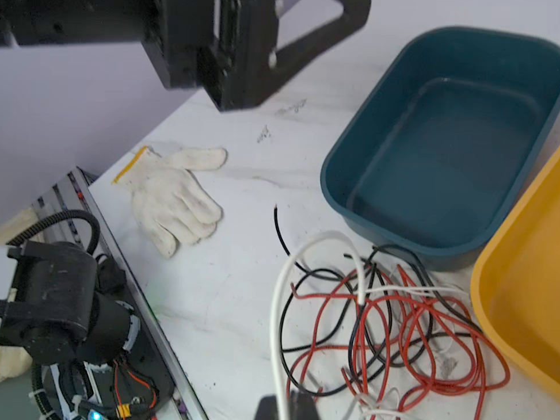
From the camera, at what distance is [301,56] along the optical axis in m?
0.177

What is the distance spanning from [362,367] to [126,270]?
312mm

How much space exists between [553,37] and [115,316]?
0.569m

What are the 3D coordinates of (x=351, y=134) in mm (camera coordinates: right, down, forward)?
(75, -74, 399)

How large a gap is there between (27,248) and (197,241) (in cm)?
18.0

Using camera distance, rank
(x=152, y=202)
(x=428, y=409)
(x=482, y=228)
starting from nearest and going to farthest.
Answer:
(x=428, y=409), (x=482, y=228), (x=152, y=202)

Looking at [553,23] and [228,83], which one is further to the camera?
[553,23]

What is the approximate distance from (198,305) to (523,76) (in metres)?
0.414

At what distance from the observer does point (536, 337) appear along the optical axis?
309 mm

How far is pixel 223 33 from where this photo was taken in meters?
0.154

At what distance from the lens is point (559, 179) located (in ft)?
1.081

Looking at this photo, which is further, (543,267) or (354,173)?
(354,173)

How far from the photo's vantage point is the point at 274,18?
5.90 inches

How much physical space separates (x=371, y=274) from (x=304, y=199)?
0.392 feet

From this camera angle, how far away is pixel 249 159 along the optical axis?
51.3 centimetres

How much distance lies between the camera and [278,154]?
501 millimetres

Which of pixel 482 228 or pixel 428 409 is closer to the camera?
pixel 428 409

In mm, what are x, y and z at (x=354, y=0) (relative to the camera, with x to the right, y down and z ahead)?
(35, -91, 175)

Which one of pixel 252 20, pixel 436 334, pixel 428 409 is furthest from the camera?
pixel 436 334

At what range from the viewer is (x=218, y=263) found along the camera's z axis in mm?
450

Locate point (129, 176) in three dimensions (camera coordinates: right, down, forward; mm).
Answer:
(-219, -48, 566)

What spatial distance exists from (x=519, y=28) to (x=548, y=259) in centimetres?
28.9

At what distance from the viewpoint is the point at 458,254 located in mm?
298
